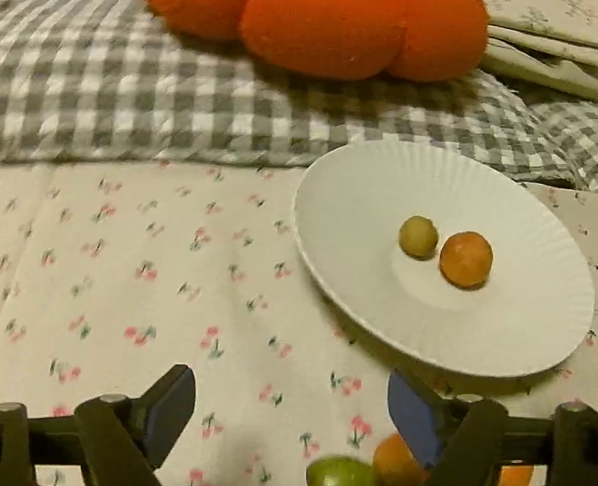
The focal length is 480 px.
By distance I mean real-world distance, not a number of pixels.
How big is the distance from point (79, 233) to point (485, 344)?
0.269 m

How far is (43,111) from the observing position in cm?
33.6

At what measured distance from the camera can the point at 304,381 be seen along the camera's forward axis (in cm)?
25.2

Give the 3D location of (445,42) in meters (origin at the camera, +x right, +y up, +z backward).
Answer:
(0.127, 0.175, -0.380)

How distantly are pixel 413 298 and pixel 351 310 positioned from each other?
78mm

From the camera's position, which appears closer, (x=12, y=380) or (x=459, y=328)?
(x=12, y=380)

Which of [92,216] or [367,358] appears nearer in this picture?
[367,358]

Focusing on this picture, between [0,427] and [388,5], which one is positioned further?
[388,5]

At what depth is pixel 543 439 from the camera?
0.273 feet

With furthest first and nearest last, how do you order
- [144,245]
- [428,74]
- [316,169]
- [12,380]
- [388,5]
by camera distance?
[428,74] > [388,5] > [316,169] > [144,245] > [12,380]

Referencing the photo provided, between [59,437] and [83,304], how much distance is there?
0.194 meters

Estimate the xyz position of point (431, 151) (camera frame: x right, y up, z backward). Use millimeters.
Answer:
(108, 76, -380)

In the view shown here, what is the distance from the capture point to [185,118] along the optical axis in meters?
0.362

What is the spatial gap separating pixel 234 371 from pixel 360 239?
0.128 m

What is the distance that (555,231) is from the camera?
335 millimetres

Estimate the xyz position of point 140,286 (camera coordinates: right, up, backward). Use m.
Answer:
(-0.095, -0.026, -0.280)

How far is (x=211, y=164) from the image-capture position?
0.371 m

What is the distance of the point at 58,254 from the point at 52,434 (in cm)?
23.0

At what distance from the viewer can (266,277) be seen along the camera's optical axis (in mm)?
301

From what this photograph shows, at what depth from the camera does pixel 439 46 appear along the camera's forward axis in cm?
38.0

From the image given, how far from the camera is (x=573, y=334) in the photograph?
0.258 metres

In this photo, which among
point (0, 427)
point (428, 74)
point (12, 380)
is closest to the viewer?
point (0, 427)

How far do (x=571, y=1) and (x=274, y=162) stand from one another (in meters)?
0.516
